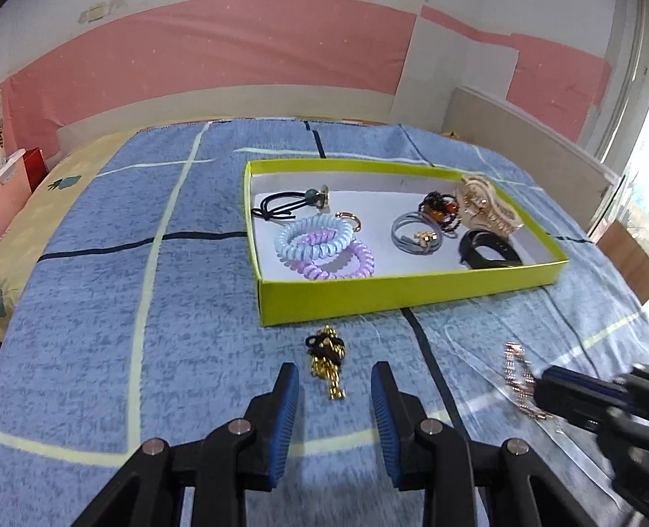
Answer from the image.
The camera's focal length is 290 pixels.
estimated 3D distance, the yellow-green tray at (x=399, y=294) to the blue checked bedspread at (x=99, y=301) (cm)	19
pixel (x=266, y=244) distance from pixel (x=510, y=132) (cm)	119
pixel (x=476, y=147)–pixel (x=382, y=81) distance (cm)	93
depth gap pixel (x=382, y=81) vs the blue checked bedspread at (x=99, y=301) (cm)	104
